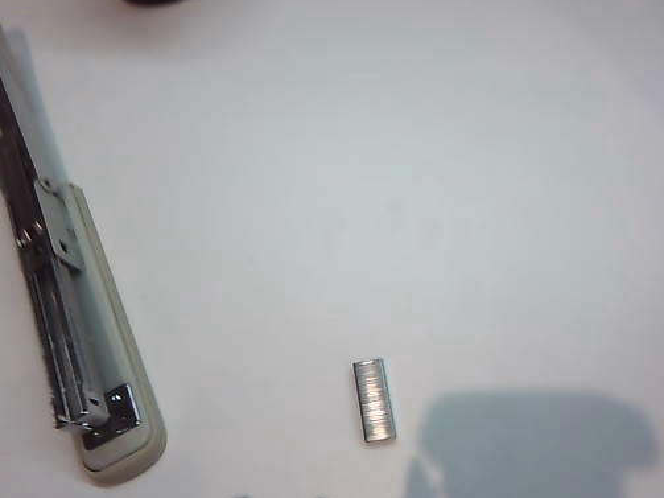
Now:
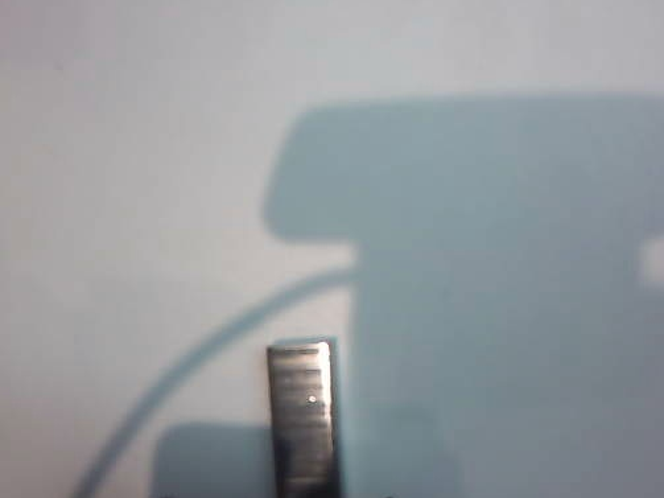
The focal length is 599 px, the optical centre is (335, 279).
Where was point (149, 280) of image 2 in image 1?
[292, 341]
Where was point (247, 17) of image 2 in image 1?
[331, 230]
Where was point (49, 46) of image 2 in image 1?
[243, 249]
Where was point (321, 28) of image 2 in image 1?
[363, 231]
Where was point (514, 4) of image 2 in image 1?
[441, 216]
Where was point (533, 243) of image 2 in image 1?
[463, 306]
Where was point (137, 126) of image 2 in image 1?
[284, 276]
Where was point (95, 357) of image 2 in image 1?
[266, 380]
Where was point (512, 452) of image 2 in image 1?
[467, 398]
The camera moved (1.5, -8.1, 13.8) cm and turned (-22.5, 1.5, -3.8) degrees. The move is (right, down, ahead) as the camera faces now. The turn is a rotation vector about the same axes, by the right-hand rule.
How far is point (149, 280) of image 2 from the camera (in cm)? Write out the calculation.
Same point in image 1: (292, 341)
Lens distortion: small
With the camera's turn undone = (292, 341) rotated by (22.5, -1.5, 3.8) degrees = (278, 97)
Disparity in y = 97 - 280 = -183 px
Pixels from centre = 97 - 279 = -182 px
Depth = (focal length · move down - pixels from centre · move ahead) / disparity = (599 · (-8.1) - (-182) · 13.8) / (-183) = (-4851.9 - (-2511.6)) / (-183) = -2340.3 / (-183) = 12.8 cm
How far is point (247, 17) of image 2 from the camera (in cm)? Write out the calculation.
Same point in image 1: (331, 230)
Lens distortion: small
With the camera's turn undone = (331, 230) rotated by (22.5, -1.5, 3.8) degrees = (326, -29)
Disparity in x = 326 - 247 = 79 px
Pixels from centre = 326 - 335 = -9 px
Depth = (focal length · move right - pixels from centre · move ahead) / disparity = (599 · 1.5 - (-9) · 13.8) / 79 = (898.5 - (-124.2)) / 79 = 1022.7 / 79 = 12.9 cm
